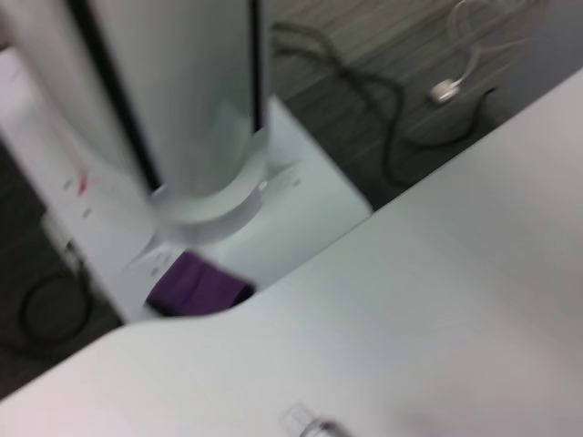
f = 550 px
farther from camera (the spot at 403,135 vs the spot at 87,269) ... spot at 403,135
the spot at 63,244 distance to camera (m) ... 0.868
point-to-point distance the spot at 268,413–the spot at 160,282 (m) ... 0.547
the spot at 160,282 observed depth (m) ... 0.772
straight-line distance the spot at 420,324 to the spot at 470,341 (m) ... 0.026
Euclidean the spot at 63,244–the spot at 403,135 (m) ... 0.745
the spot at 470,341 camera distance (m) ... 0.275
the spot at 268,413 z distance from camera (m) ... 0.255
